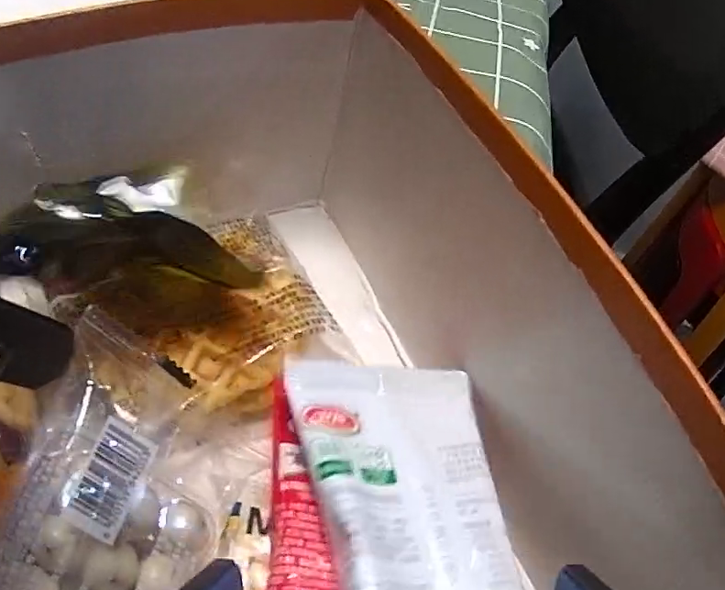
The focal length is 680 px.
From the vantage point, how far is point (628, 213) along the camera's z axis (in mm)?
551

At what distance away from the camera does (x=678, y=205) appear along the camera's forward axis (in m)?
0.860

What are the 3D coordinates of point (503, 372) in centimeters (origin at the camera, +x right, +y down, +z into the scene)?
(4.3, 2.3, 20.5)

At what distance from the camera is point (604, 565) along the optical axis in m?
0.172

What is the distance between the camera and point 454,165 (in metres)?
0.207

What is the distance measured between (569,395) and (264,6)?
0.534 feet

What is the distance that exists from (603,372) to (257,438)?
0.109 m

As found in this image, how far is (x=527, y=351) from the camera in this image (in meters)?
0.190

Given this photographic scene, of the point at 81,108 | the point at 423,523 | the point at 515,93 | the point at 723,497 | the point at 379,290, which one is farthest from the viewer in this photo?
the point at 515,93

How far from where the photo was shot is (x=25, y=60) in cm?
19.7

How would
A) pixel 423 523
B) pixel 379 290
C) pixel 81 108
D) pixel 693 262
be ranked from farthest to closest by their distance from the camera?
pixel 693 262 > pixel 379 290 > pixel 81 108 > pixel 423 523

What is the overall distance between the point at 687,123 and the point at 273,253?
329 mm

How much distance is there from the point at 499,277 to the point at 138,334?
11.3 centimetres

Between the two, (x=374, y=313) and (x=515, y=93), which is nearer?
(x=374, y=313)

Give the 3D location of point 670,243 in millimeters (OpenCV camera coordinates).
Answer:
(414, -81, 868)

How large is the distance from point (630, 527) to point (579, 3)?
59.2cm

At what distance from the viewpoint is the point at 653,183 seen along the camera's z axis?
1.685 feet

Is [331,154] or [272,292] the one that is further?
[331,154]

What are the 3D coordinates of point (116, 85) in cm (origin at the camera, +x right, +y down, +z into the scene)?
(-8.5, -7.5, 22.1)

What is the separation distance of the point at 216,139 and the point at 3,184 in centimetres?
8.4

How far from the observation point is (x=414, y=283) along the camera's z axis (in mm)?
247

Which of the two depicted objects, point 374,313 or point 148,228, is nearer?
point 148,228

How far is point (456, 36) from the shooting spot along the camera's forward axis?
1.510 feet
